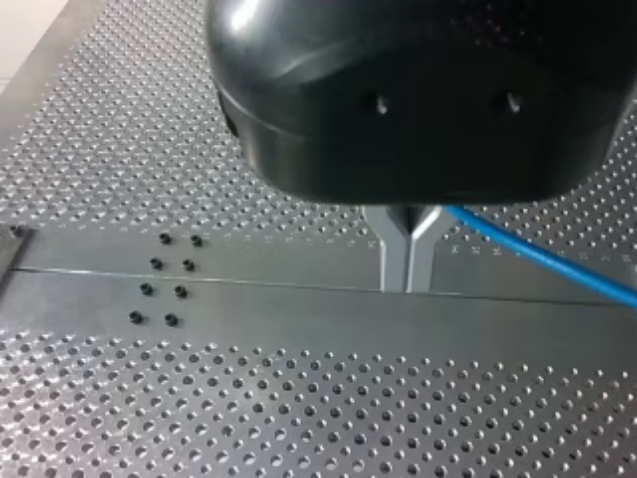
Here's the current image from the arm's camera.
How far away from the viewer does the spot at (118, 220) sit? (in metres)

0.609 metres

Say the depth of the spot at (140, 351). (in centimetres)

50.8 centimetres

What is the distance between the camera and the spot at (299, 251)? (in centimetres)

57.3 centimetres

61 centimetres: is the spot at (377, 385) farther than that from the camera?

no

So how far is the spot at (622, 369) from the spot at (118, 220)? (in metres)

0.478 metres

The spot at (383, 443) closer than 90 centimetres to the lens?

yes

